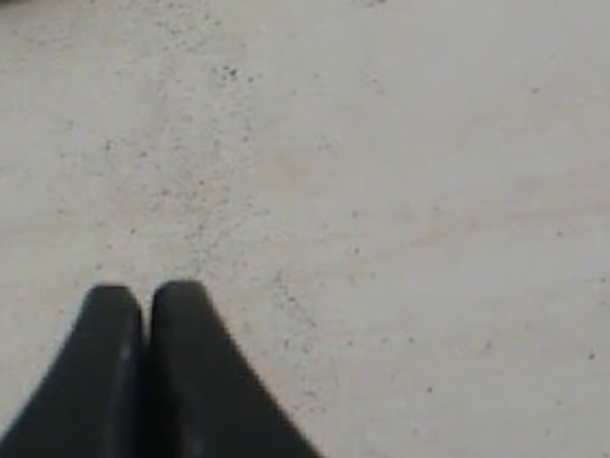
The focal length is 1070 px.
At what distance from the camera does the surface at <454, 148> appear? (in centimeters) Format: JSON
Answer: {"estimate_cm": 26.1}
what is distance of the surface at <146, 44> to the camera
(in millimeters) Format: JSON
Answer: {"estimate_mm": 289}
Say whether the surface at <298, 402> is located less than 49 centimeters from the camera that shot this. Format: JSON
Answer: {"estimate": true}
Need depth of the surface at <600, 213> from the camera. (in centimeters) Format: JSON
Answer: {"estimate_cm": 24.9}
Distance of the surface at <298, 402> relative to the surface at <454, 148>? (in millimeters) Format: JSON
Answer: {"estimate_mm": 70}
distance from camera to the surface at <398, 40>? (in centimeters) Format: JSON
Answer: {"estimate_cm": 27.6}
